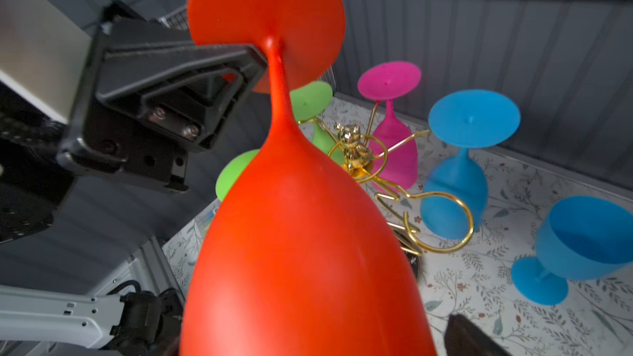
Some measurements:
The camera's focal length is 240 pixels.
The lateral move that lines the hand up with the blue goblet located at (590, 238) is 34.6 cm to the right.
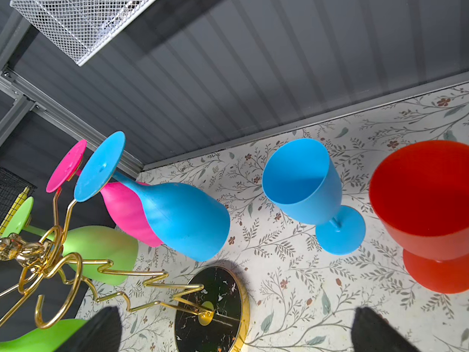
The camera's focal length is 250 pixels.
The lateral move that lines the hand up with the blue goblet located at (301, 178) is 9.1 cm to the right.
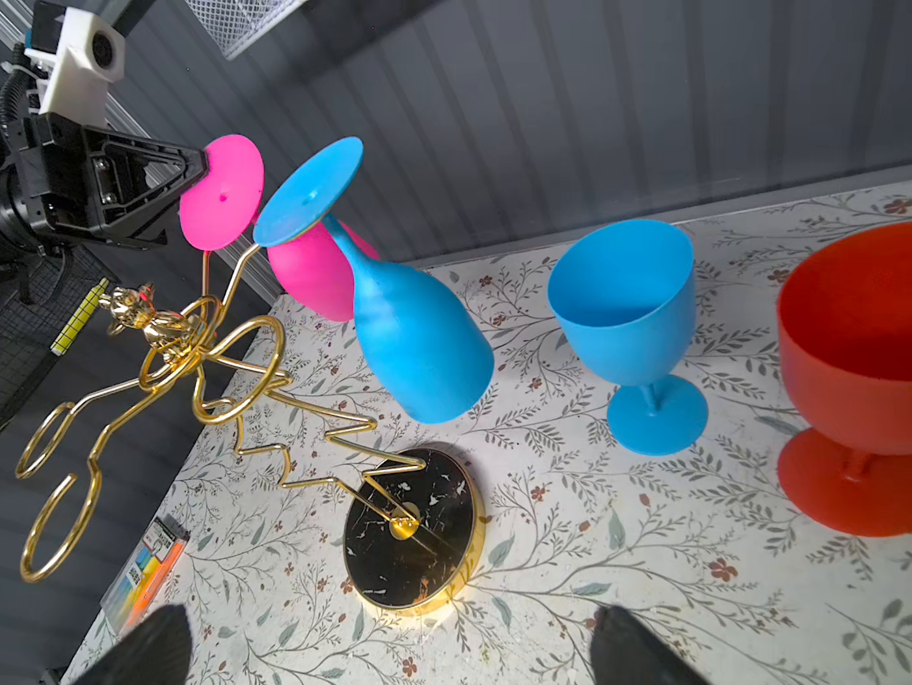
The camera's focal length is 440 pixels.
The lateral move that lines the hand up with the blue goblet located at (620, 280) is 16.9 cm to the right.
